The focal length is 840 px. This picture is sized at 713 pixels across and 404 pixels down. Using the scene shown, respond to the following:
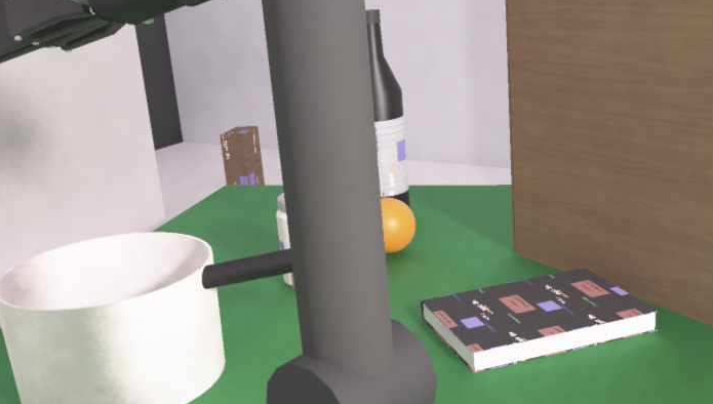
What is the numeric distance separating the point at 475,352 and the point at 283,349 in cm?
20.3

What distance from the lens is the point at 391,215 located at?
3.497 feet

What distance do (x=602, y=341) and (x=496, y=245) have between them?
30.2 cm

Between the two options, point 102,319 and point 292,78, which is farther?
point 102,319

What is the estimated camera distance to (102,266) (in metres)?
0.892

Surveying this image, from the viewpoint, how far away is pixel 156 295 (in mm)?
724

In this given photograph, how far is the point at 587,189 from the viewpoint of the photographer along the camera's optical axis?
928 mm

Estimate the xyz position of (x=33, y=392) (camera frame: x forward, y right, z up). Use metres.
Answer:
(0.746, -0.285, -0.168)

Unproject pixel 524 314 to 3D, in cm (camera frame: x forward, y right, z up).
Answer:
(83.6, 16.8, -11.2)

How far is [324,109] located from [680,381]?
1.665 ft

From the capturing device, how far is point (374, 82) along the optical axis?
1.175m

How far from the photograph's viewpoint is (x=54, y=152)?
1.284m

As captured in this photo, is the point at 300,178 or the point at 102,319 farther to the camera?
the point at 102,319

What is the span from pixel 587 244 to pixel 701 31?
28.0cm

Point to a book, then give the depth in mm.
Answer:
(536, 318), 825 mm

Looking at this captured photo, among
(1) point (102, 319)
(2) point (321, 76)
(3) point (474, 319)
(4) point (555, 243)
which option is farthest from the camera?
(4) point (555, 243)

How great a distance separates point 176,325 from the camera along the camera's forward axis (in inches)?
29.31

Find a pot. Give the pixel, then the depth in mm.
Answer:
[122, 338], 717 mm

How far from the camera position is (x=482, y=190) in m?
1.345
